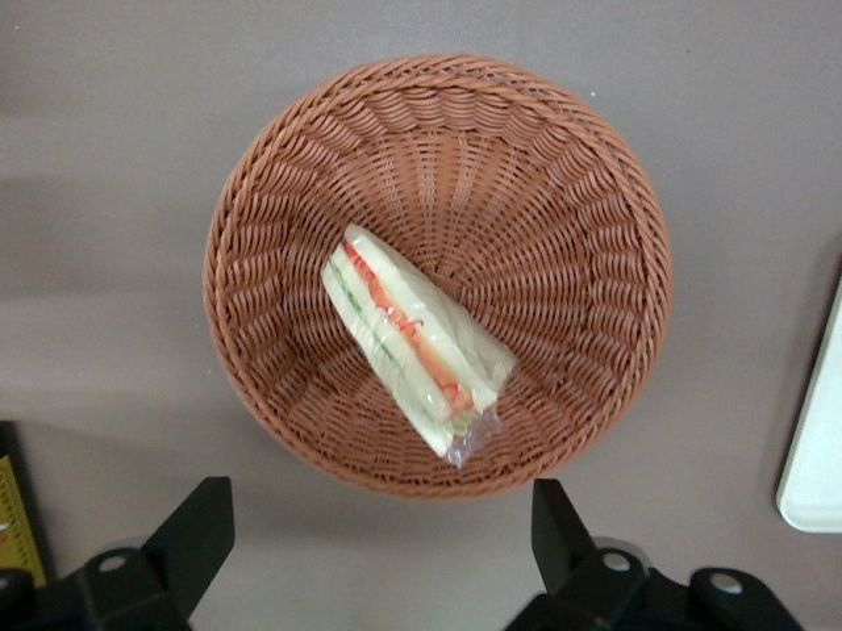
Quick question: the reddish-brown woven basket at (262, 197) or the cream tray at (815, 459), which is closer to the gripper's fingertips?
The reddish-brown woven basket.

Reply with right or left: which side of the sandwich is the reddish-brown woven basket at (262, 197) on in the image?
Left.

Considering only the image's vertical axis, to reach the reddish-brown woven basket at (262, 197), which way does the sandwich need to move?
Up.

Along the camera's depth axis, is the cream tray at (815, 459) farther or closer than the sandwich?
Farther.

